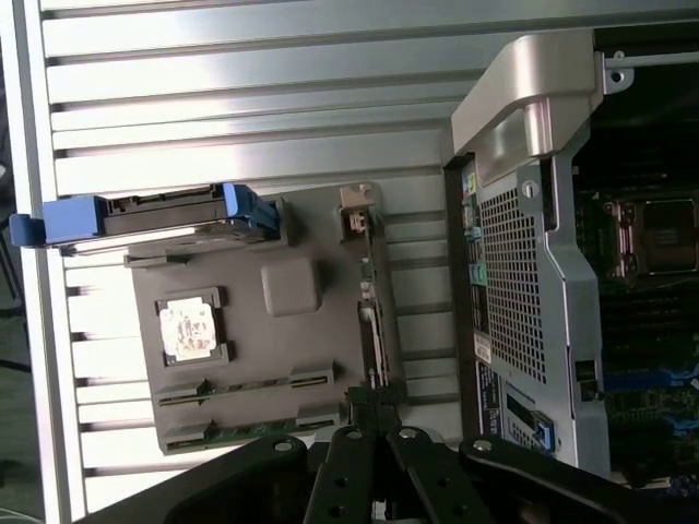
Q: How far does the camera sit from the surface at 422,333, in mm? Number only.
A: 372
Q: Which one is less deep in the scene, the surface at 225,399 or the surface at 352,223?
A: surface at 352,223
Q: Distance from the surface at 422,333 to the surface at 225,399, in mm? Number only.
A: 176
